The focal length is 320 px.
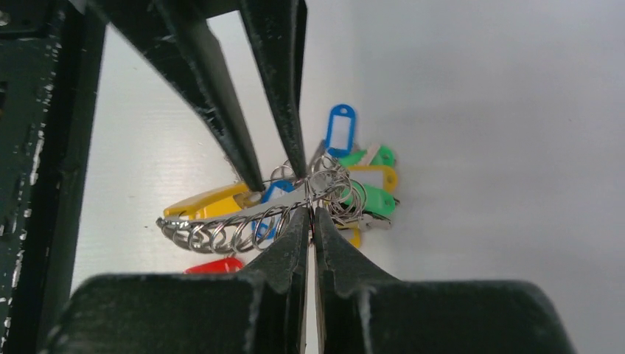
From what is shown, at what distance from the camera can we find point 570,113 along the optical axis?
0.885 feet

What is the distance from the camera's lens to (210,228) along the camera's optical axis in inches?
5.22

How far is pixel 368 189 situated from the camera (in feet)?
0.752

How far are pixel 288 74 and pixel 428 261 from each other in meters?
0.195

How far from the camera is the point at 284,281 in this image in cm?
7.1

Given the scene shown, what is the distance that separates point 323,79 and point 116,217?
0.680 ft

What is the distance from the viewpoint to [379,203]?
0.229 meters

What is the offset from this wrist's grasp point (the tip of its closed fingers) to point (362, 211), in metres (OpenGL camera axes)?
(0.035, -0.007, -0.076)

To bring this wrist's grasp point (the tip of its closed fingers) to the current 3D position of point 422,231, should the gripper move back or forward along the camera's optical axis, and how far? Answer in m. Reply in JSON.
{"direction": "forward", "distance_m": 0.098}

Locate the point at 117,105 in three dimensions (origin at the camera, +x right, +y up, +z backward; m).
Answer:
(-0.175, 0.064, -0.277)

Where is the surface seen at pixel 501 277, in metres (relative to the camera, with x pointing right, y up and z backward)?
(0.141, -0.076, -0.238)

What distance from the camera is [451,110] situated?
272mm

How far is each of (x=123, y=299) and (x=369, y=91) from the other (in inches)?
10.59

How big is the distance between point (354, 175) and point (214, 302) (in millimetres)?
210

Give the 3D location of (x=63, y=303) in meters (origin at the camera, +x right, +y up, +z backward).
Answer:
(-0.201, -0.100, -0.250)

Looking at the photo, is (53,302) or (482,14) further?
(482,14)

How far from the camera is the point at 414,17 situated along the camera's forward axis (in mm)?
295

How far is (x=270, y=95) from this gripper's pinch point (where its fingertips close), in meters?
0.064

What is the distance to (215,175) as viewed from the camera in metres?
0.260

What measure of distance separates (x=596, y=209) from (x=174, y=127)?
352mm

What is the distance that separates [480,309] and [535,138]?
0.292 m

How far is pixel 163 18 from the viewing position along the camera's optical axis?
3.43 inches

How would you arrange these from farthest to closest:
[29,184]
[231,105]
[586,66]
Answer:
[586,66], [29,184], [231,105]

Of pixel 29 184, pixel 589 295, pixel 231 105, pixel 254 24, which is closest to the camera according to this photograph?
pixel 254 24

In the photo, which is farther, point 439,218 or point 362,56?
point 362,56

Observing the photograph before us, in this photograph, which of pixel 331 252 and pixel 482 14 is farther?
pixel 482 14

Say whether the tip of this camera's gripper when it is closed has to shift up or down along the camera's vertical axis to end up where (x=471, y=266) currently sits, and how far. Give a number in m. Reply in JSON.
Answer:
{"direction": "down", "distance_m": 0.051}
